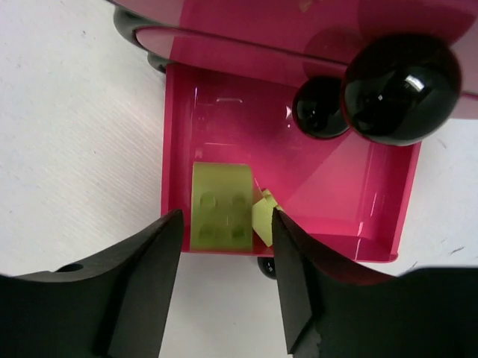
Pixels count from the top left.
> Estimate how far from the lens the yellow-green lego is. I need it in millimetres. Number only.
195
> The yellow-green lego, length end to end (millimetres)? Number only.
59
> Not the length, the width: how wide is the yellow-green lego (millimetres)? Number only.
40
